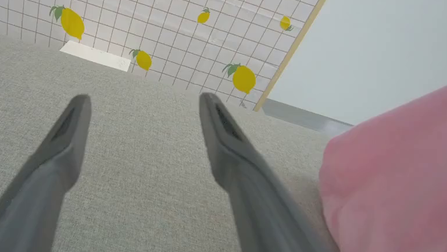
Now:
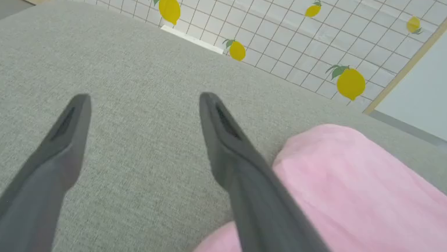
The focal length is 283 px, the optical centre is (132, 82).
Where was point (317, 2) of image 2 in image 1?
[206, 9]
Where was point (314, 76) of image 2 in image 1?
[213, 76]
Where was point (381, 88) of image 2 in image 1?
[268, 79]
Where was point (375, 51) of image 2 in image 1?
[259, 48]
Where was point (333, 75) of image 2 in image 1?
[229, 73]
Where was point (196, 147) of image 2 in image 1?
hidden
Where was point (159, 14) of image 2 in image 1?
[63, 29]
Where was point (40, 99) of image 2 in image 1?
out of view
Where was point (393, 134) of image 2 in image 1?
[271, 125]
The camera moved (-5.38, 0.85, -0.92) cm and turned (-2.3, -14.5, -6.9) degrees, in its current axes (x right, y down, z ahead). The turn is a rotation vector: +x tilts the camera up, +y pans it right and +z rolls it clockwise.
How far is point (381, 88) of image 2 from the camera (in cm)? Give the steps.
Same point in image 1: (268, 79)
Lens distortion: too large to triangulate
Depth ≈ 78.4 cm
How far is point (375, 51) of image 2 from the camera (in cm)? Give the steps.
Same point in image 1: (259, 48)
Lens distortion: too large to triangulate
Depth ≈ 74.7 cm
